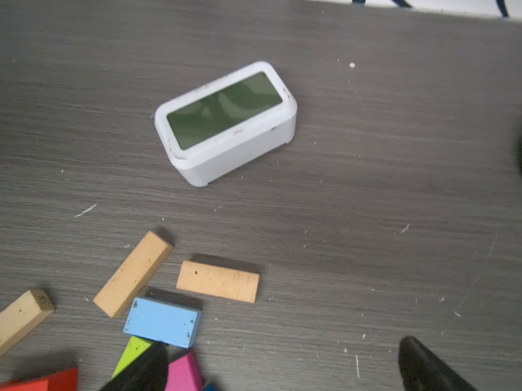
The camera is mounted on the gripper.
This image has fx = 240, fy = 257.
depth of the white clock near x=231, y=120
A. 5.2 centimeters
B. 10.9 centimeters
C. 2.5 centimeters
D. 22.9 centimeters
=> D
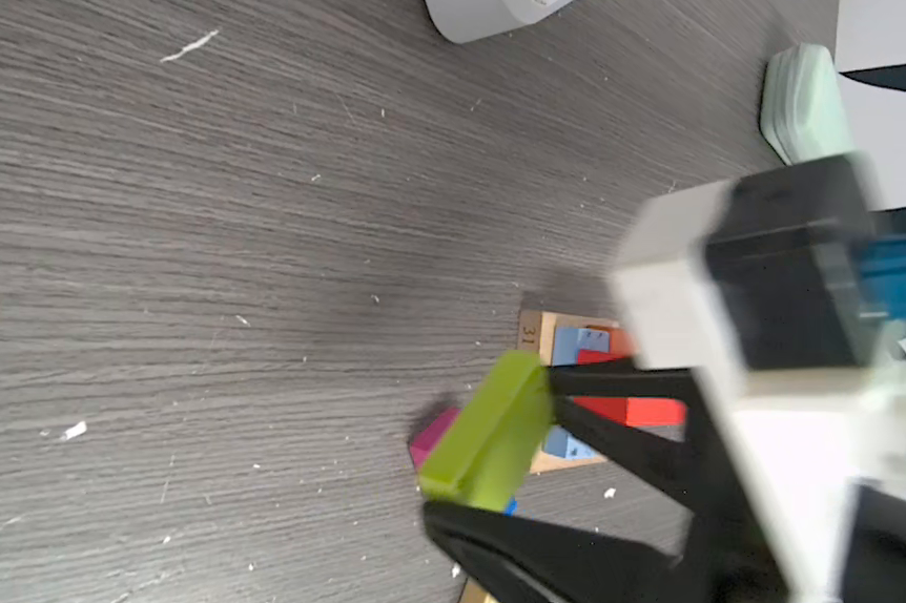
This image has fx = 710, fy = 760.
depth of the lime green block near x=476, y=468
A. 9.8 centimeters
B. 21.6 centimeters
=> B
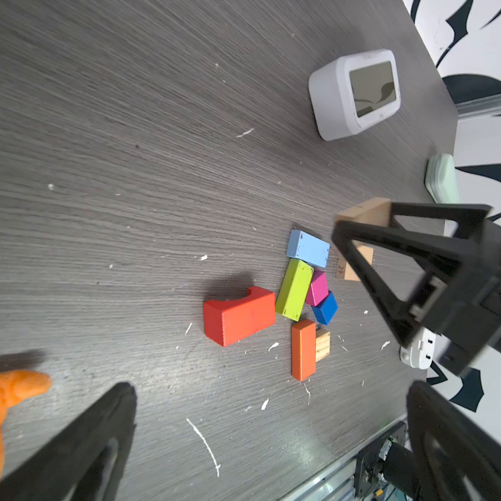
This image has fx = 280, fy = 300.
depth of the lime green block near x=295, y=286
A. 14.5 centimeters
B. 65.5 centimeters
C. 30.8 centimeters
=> C
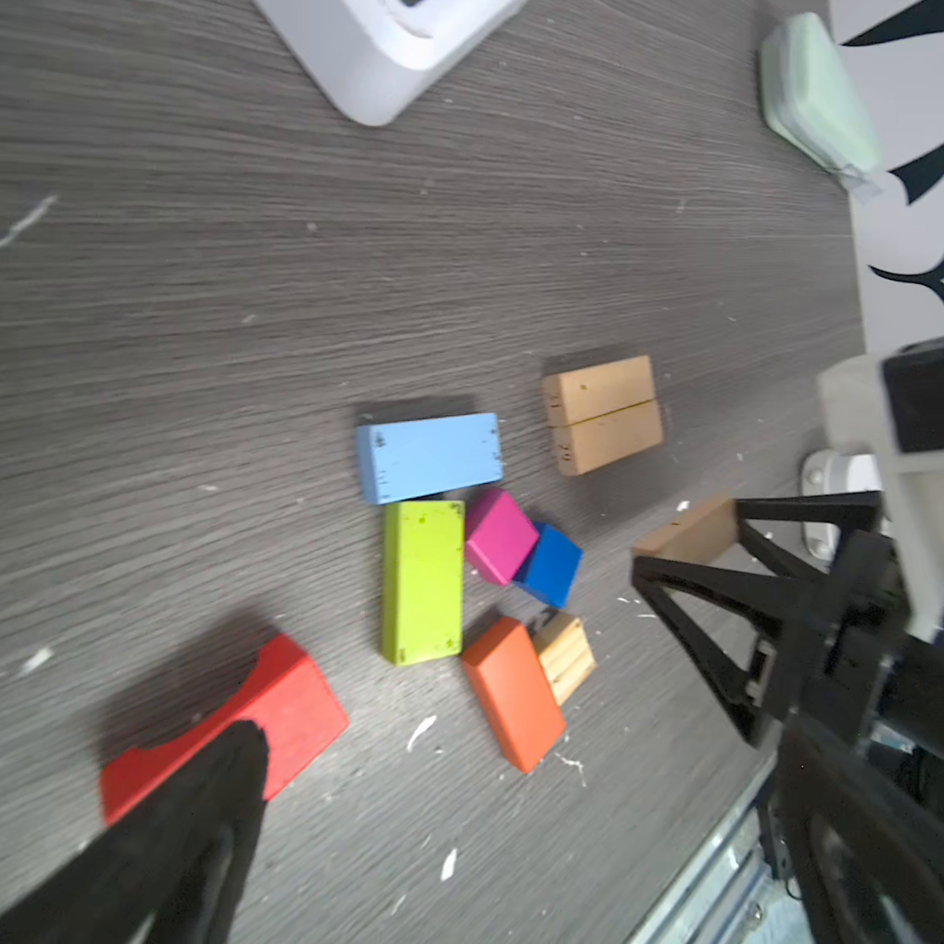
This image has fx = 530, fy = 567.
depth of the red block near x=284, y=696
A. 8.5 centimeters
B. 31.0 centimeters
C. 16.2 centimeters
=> C
